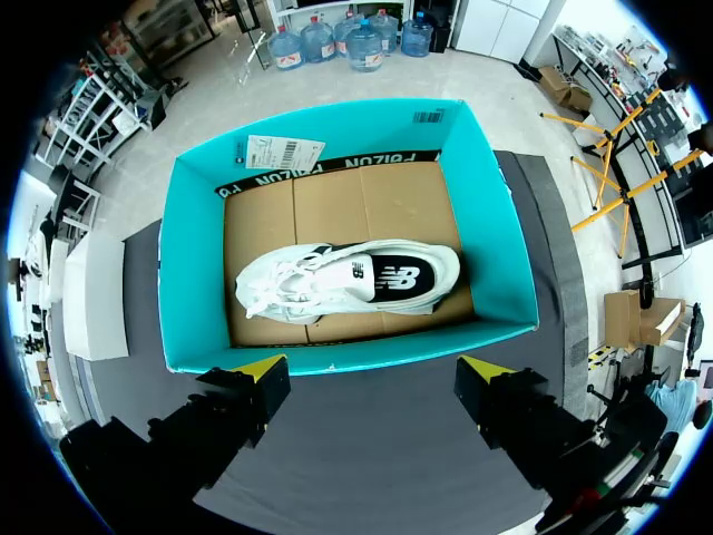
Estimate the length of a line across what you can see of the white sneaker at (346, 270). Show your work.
Real span ≈ 7.3 cm
Edge pixels: (344, 245), (350, 312)
Span in pixels = √((350 - 344)² + (312 - 245)²) = 67 px
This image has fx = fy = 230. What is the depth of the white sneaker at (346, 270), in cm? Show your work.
Depth = focal length · real span / span in pixels = 230 · 7.3 / 67 = 25.1 cm
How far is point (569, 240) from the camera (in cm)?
36.0
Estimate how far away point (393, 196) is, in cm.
36.0
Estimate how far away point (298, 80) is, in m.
1.38
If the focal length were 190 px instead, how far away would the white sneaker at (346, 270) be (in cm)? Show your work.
Depth = focal length · real span / span in pixels = 190 · 7.3 / 67 = 20.7 cm
